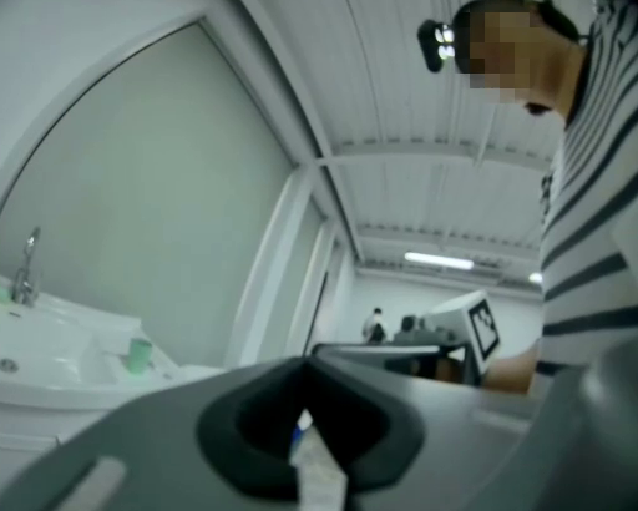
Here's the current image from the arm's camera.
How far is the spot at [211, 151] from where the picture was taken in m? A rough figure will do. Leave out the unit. 1.0
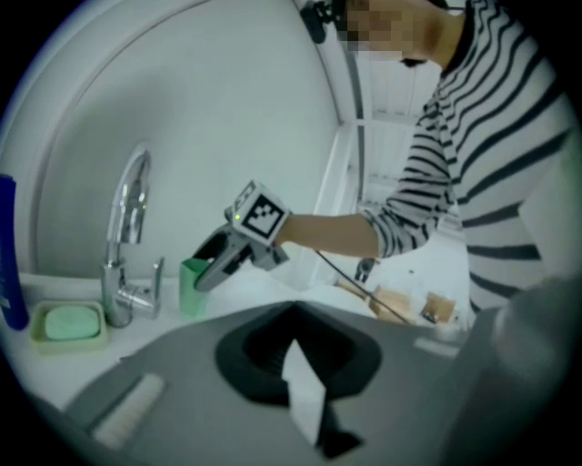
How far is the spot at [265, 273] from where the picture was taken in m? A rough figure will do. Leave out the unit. 0.6
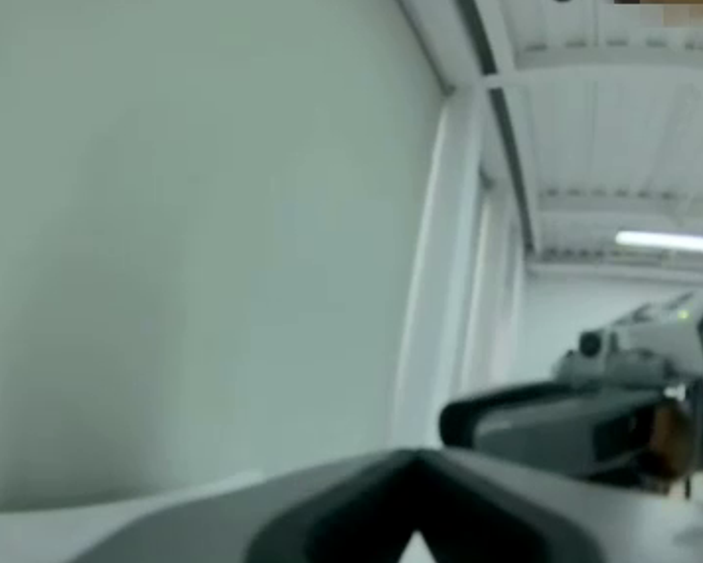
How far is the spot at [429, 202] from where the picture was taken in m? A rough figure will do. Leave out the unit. 1.3
